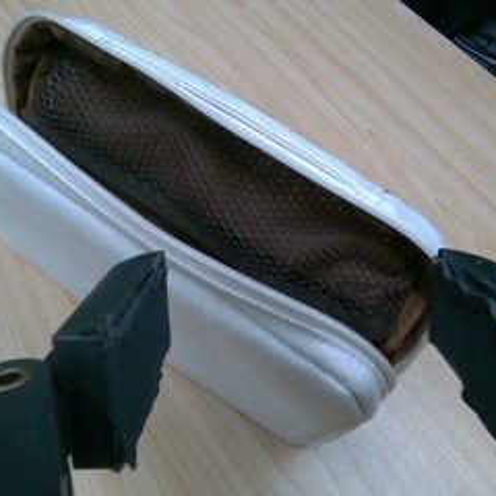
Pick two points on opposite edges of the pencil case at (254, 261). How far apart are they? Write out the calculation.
Physical size ≈ 22.1 cm
Edges: (6, 96), (407, 363)
Apparent size = √((407 − 6)² + (363 − 96)²) = 482 px
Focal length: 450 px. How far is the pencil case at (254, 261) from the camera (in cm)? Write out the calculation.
Distance from the camera = focal length × physical size ÷ apparent size = 450 × 22.1 ÷ 482 = 20.6 cm
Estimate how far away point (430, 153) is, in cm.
34.5
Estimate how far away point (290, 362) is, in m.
0.128
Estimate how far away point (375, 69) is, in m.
0.393
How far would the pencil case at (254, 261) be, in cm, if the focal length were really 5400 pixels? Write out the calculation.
Distance from the camera = focal length × physical size ÷ apparent size = 5400 × 22.1 ÷ 482 = 247.6 cm
